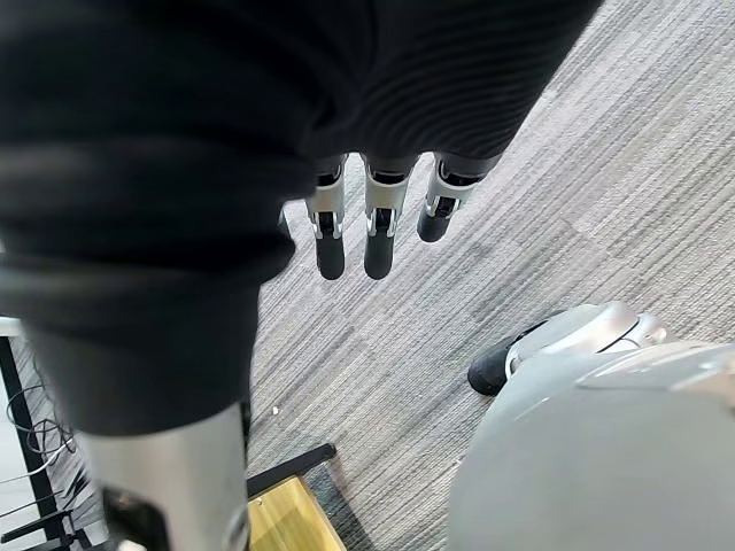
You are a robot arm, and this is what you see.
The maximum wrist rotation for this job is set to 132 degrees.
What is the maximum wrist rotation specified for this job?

132 degrees

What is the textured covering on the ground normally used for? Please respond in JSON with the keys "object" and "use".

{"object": "carpet", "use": "covering a floor to provide a comfortable walking surface"}

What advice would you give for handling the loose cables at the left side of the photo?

Gather the cables gently and avoid pulling on them, so that nothing is snagged or disconnected.

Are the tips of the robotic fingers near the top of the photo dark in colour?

Yes, the tips of those robotic fingers are dark.

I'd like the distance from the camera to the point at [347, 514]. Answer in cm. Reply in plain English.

About 64.6 cm.

